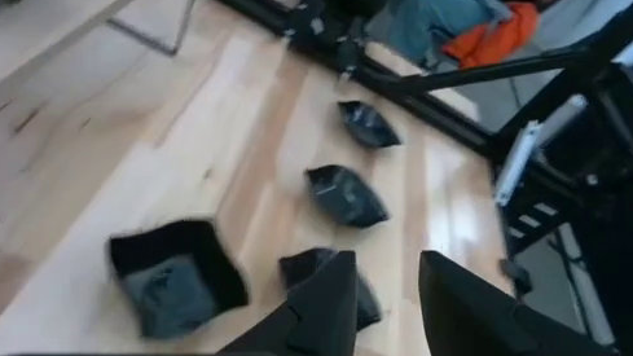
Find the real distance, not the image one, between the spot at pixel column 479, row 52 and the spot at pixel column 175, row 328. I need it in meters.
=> 2.221
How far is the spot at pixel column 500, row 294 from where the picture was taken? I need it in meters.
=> 0.076
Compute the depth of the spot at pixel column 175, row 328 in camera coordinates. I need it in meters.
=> 0.307
